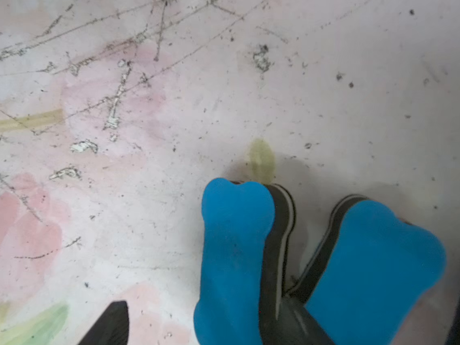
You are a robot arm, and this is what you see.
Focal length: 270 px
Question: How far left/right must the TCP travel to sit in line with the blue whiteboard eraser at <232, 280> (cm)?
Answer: right 1.2 cm

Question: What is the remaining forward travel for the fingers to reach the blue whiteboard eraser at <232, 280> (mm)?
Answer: 18 mm

